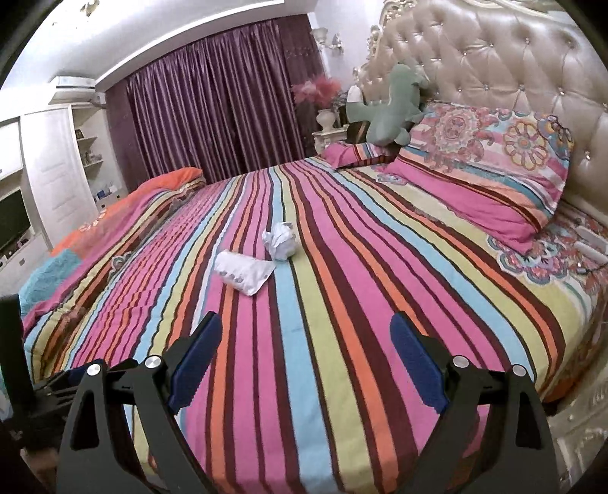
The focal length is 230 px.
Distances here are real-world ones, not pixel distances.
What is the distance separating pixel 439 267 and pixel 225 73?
118.27 inches

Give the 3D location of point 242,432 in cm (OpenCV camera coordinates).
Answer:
(-7.0, 19.3, 18.5)

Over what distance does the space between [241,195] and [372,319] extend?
869 mm

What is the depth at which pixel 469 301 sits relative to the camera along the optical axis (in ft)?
0.864

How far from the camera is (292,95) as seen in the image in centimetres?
232.9

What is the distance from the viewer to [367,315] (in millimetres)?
297

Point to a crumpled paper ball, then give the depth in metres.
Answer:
(280, 240), 0.430 metres

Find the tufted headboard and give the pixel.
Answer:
[494, 57]

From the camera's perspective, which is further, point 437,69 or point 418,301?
point 437,69

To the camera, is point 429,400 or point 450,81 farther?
point 450,81

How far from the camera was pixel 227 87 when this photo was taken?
2.162 m

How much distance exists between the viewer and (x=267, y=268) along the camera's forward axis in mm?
424

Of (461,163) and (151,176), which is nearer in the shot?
(461,163)

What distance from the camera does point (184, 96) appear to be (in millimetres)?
2104

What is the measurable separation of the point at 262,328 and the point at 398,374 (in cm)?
19.2

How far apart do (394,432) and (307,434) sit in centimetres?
8.6

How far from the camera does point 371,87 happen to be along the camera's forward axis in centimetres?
115.9

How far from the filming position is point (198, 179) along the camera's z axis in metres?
1.469

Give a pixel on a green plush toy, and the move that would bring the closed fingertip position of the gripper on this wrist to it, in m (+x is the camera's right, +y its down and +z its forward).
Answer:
(391, 106), offset (0.343, -0.630, 0.654)

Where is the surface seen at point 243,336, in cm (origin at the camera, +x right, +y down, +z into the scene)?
(-9.1, 12.2, 30.6)
